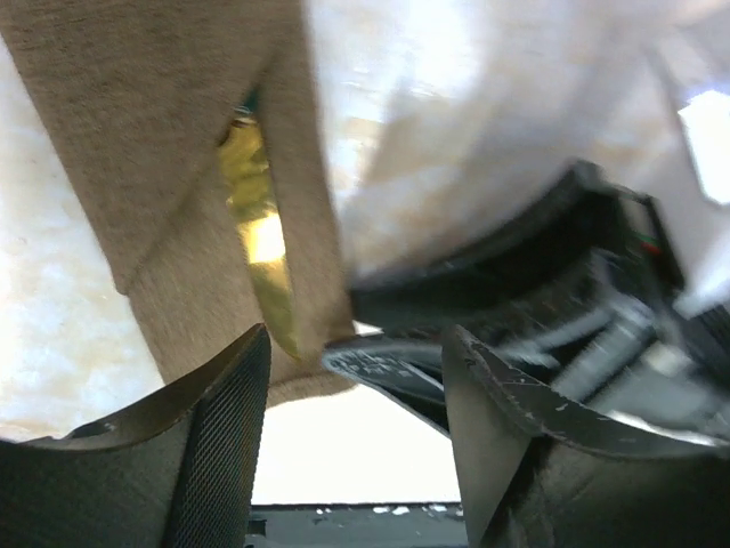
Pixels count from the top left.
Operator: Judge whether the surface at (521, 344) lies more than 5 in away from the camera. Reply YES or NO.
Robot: YES
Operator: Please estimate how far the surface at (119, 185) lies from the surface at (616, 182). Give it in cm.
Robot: around 21.1 cm
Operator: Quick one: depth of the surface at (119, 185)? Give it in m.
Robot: around 0.146 m
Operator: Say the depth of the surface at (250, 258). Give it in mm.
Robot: around 188 mm
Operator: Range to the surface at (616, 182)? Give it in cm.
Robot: around 23.2 cm
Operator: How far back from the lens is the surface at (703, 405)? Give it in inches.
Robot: around 6.7 in
